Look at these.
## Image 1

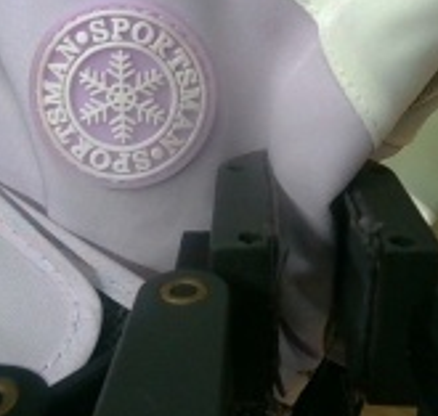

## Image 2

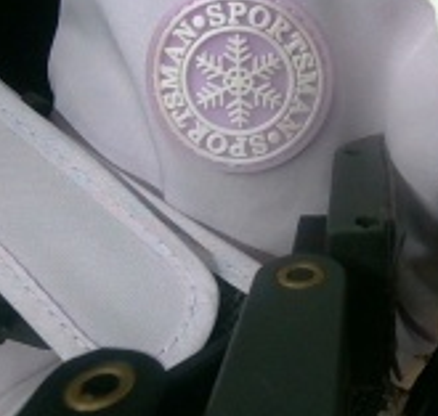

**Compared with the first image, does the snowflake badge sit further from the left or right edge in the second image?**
Left

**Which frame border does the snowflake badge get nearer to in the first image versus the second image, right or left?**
Left

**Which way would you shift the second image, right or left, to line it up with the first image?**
Left

